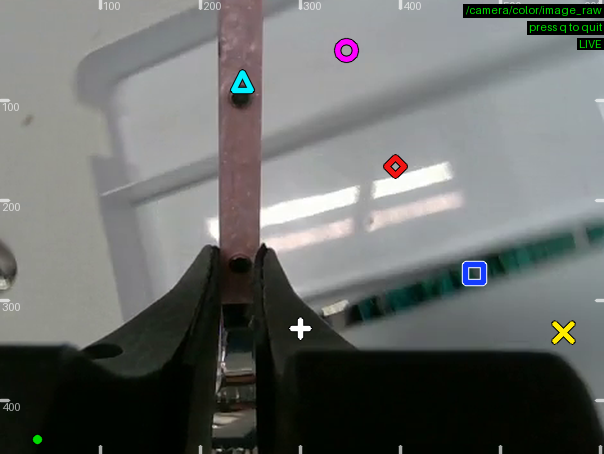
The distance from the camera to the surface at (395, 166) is 0.261 meters.
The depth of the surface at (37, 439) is 0.030 meters.
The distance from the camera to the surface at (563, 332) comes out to 0.240 meters.
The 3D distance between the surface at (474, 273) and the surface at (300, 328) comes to 0.175 meters.
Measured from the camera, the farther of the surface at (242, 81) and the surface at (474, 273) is the surface at (474, 273).
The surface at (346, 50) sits 0.269 meters from the camera.
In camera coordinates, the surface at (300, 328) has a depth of 0.089 meters.
